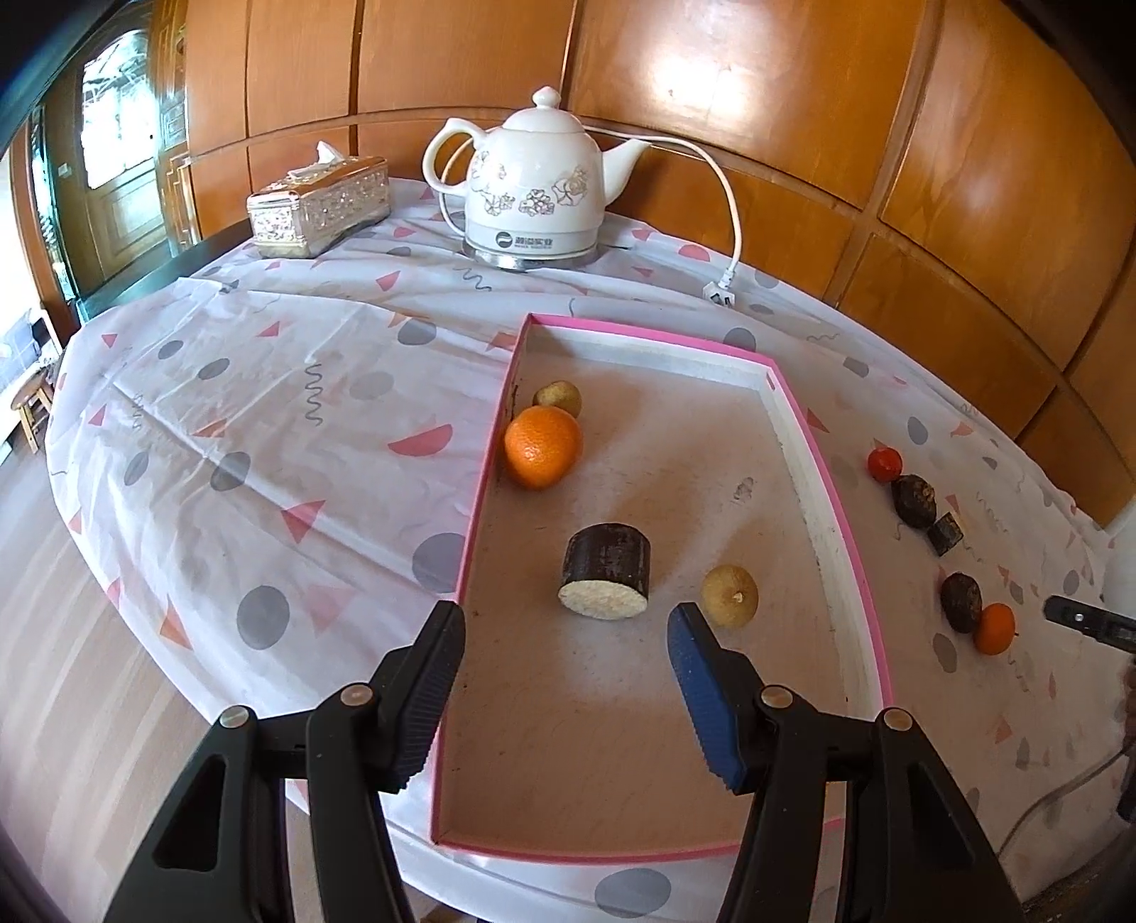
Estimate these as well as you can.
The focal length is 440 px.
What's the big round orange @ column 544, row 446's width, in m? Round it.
Roughly 0.04 metres.

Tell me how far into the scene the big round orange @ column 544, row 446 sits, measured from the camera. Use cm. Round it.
Roughly 20 centimetres.

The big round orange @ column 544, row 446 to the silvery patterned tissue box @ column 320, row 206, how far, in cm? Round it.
Roughly 45 centimetres.

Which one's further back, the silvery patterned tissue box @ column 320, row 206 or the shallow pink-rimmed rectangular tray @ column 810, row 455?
The silvery patterned tissue box.

